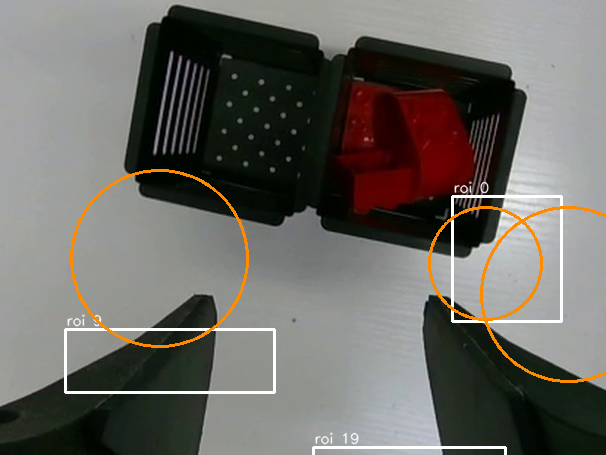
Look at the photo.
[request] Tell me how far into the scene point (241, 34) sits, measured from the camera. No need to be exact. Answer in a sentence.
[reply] From where the picture was taken, point (241, 34) is about 260 mm away.
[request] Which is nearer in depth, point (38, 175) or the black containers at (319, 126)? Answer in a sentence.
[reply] Comparing point (38, 175) and the black containers at (319, 126), the smaller distance from the camera belongs to the black containers at (319, 126).
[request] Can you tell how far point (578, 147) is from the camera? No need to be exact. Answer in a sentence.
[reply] The depth of point (578, 147) is 345 mm.
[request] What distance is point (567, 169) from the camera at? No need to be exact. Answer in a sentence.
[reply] The distance between the lens and point (567, 169) is 347 mm.
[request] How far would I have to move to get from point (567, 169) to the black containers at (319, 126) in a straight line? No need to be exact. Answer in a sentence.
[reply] The vector from point (567, 169) to the black containers at (319, 126) has a length of 181 mm.
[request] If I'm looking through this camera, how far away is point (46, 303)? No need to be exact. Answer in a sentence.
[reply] The z-distance from the camera to point (46, 303) is 394 mm.
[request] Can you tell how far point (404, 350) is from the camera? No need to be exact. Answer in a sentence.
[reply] Seen from the camera, point (404, 350) lies at a depth of 373 mm.
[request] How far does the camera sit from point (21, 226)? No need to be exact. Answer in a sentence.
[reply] Relative to the camera, point (21, 226) sits at a depth of 388 mm.
